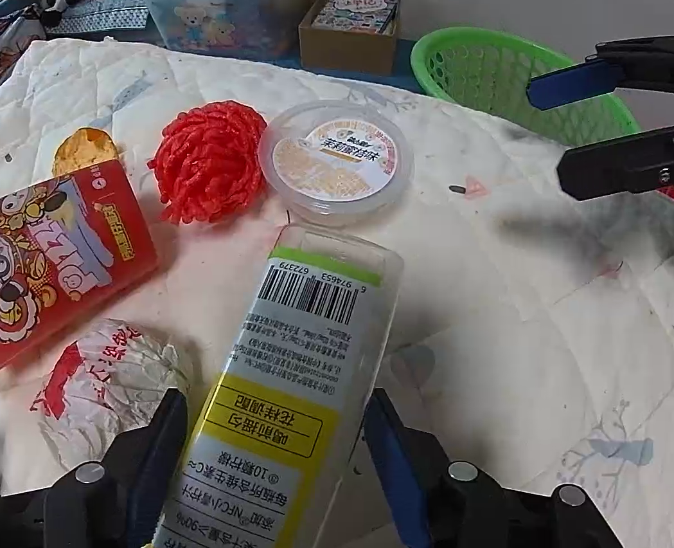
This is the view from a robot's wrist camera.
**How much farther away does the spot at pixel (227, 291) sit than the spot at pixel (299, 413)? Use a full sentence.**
Relative to the spot at pixel (299, 413), the spot at pixel (227, 291) is further back by 3.1 inches.

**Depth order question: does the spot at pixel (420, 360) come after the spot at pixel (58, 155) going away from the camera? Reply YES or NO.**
NO

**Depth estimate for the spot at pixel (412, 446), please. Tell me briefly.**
The depth of the spot at pixel (412, 446) is 3.5 inches.

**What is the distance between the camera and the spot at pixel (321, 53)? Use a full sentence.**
The camera is separated from the spot at pixel (321, 53) by 30.9 inches.

